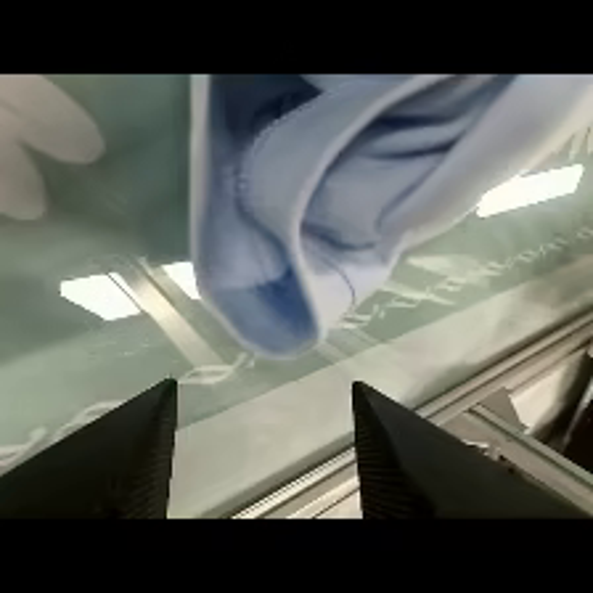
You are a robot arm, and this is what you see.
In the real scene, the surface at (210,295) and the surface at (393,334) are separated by 119 mm, point to point.
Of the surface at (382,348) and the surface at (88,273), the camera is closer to the surface at (88,273).
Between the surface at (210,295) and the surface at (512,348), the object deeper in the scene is the surface at (512,348).
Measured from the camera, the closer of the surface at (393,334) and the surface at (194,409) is the surface at (194,409).
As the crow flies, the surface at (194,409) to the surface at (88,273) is 73 mm.
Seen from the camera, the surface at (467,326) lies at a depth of 339 mm.
